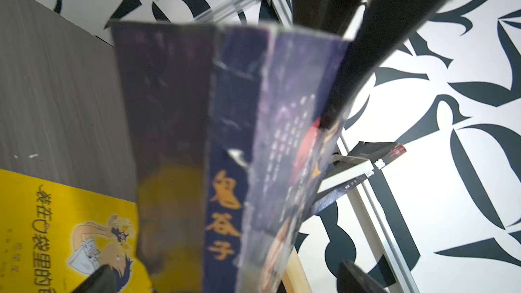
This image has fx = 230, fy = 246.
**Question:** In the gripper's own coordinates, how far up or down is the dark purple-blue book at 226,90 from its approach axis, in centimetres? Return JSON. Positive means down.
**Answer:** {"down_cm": -7.4}

